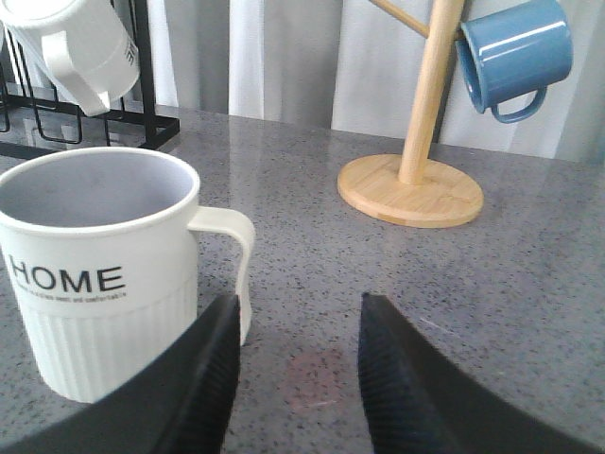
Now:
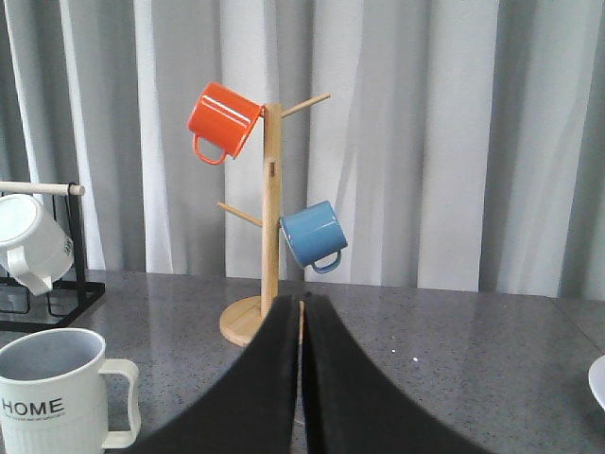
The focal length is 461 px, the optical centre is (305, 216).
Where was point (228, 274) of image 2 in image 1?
[335, 127]
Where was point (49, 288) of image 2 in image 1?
[106, 110]
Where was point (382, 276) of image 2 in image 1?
[558, 147]
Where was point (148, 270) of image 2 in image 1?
[232, 113]
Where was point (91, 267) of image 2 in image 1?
[160, 102]
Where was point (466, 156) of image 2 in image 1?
out of view
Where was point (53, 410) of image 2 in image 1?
[104, 286]
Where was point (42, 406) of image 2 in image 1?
[83, 277]
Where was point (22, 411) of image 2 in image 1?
[46, 283]
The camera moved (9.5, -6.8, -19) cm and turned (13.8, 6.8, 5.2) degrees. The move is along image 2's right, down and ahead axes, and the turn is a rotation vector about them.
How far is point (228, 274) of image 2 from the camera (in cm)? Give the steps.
In image 1: (335, 127)
Lens distortion: small
Corrected for the turn = (335, 127) rotated by (-13.8, -6.8, -5.2) degrees = (277, 239)
Parallax in x = 277 - 228 = 49 px
Pixels from centre = 277 - 305 = -28 px
Depth = (focal length × move right - pixels from centre × move ahead) / parallax = (461 × 9.5 - (-28) × (-19)) / 49 = (4379.5 - 532) / 49 = 3847.5 / 49 = 78.5 cm
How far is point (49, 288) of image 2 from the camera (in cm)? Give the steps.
In image 1: (106, 110)
Lens distortion: small
Corrected for the turn = (106, 110) rotated by (-13.8, -6.8, -5.2) degrees = (38, 241)
Parallax in y = 241 - 288 = -47 px
Pixels from centre = 241 - 216 = 25 px
Depth = (focal length × move down - pixels from centre × move ahead) / parallax = (461 × (-6.8) - 25 × (-19)) / (-47) = (-3134.8 - (-475)) / (-47) = -2659.8 / (-47) = 56.6 cm
